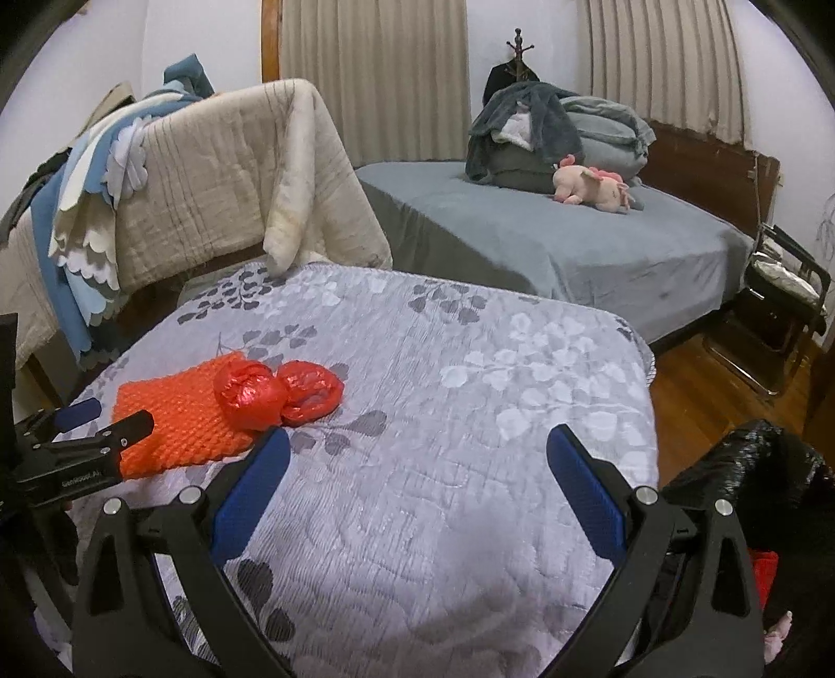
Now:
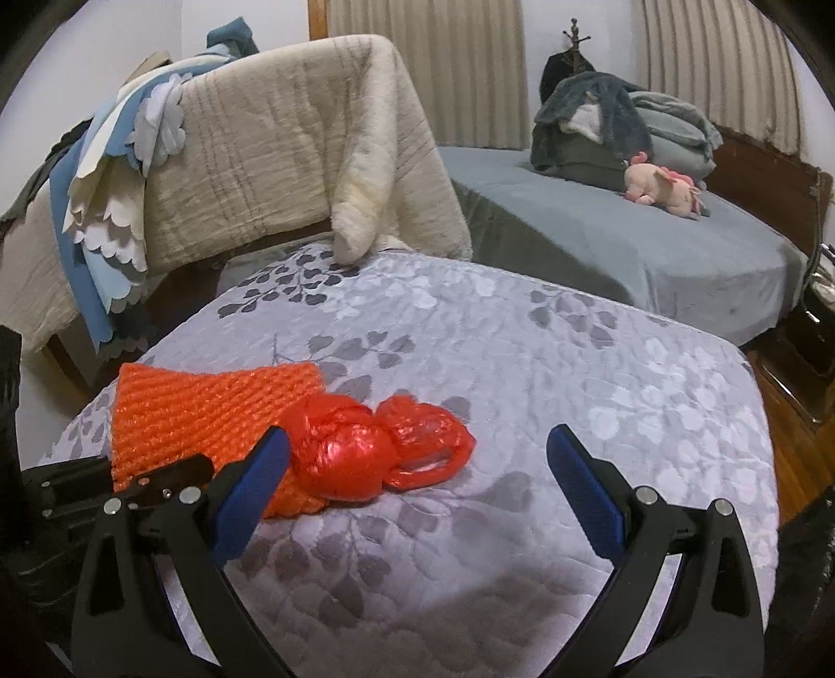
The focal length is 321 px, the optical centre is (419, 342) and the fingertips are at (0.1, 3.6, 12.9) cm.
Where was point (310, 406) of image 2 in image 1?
[232, 363]
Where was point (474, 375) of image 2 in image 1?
[356, 348]
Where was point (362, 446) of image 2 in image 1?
[264, 389]
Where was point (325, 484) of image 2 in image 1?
[242, 417]
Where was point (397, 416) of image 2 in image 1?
[287, 370]
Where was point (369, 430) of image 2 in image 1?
[268, 379]
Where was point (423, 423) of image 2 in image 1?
[304, 373]
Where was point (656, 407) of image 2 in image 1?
[508, 364]
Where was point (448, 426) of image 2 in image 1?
[322, 375]
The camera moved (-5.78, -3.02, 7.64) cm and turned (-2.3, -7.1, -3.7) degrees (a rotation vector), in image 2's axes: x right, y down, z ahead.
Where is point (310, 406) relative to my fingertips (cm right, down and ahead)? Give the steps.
In image 1: (232, 363)
Lens distortion: large, but it mostly cancels out here
Without the rotation = (232, 363) rotated by (2.3, 7.1, 3.7) degrees = (282, 339)
Parallax in y = 339 - 406 = -67 px
Pixels from centre = 339 - 342 = -3 px
Depth = (focal length * move down - pixels from centre * move ahead) / parallax = (321 * (-3.02) - (-3) * 7.64) / (-67) = (-969.42 - (-22.92)) / (-67) = -946.5 / (-67) = 14.1 cm
Right of the camera: about -5.1 cm
Down from the camera: about 3.0 cm
Offset = (right, down, depth) - fingertips = (-5.1, 3.0, 14.1) - (0.1, 3.6, 12.9) = (-5.2, -0.6, 1.2) cm
If I closed now, would that point be between the fingertips? no
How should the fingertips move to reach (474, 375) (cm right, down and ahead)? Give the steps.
In image 1: (356, 348)
Lens distortion: small
Without the rotation = (356, 348) rotated by (2.3, 7.1, 3.7) degrees = (397, 332)
Parallax in x = 397 - 474 = -77 px
Pixels from centre = 397 - 419 = -22 px
Depth = (focal length * move right - pixels from centre * move ahead) / parallax = (321 * (-5.78) - (-22) * 7.64) / (-77) = (-1855.38 - (-168.08)) / (-77) = -1687.3 / (-77) = 21.9 cm
Right of the camera = (x - centre x) * depth / focal length = (474 - 419) * 21.9 / 321 = 3.8 cm
Down from the camera = (y - centre y) * depth / focal length = (375 - 342) * 21.9 / 321 = 2.3 cm
Offset = (right, down, depth) - fingertips = (3.8, 2.3, 21.9) - (0.1, 3.6, 12.9) = (3.7, -1.3, 9.0) cm
If I closed now, would that point be between the fingertips? no
